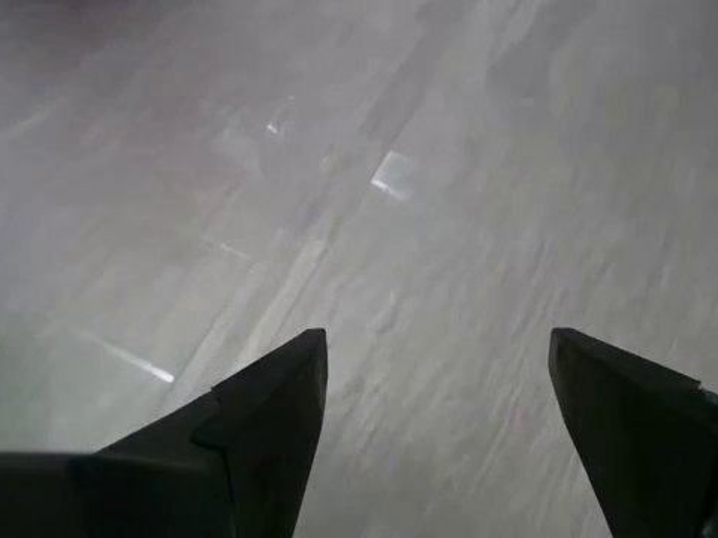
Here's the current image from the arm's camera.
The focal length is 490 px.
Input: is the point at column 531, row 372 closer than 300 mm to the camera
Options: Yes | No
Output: Yes
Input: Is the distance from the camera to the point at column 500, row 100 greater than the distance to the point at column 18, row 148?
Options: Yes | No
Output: Yes
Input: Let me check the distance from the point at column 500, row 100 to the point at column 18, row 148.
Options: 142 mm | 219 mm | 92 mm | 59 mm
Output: 219 mm
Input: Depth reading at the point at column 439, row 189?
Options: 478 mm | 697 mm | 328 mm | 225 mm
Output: 225 mm
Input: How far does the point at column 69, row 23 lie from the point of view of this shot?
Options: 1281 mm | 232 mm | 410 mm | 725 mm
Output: 232 mm
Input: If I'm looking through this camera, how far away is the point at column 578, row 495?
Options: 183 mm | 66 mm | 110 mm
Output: 183 mm
